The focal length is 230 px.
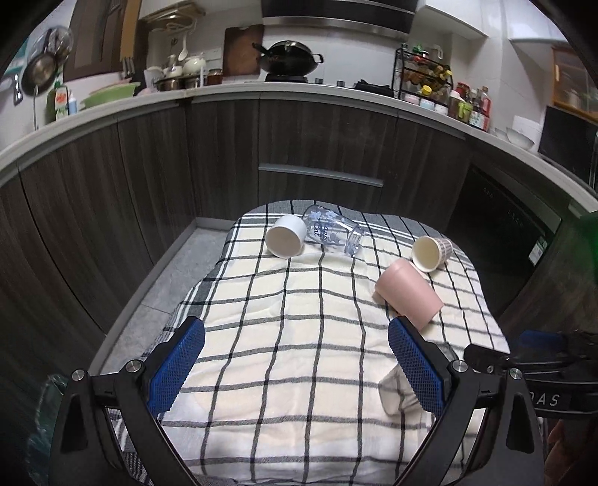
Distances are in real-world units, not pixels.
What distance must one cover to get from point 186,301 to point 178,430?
0.202 meters

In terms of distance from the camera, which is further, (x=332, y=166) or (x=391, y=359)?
(x=332, y=166)

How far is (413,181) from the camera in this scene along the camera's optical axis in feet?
3.111

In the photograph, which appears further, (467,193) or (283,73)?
(283,73)

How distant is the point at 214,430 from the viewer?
0.188 m

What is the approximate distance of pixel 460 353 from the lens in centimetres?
27.9

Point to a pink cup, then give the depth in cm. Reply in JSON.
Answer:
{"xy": [409, 294], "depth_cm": 31.4}

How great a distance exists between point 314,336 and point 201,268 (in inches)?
35.73

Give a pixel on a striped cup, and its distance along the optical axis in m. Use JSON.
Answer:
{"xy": [432, 252], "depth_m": 0.408}

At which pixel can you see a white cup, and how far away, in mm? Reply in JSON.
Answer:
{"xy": [286, 236], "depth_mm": 404}

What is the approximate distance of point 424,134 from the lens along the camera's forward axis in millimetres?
797

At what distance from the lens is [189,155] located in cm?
101.8

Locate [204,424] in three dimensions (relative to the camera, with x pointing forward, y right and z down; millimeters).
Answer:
(192, -104, 193)

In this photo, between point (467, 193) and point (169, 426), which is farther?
point (467, 193)

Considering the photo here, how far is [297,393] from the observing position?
239 mm

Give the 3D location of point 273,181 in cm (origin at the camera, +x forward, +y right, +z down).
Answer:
(106.2, -10.8, -34.7)

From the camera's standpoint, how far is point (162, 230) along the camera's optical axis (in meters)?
0.947

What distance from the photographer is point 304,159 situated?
978 mm

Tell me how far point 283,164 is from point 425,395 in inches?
41.62

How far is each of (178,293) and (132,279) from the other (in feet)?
0.754

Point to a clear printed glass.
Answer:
(333,232)
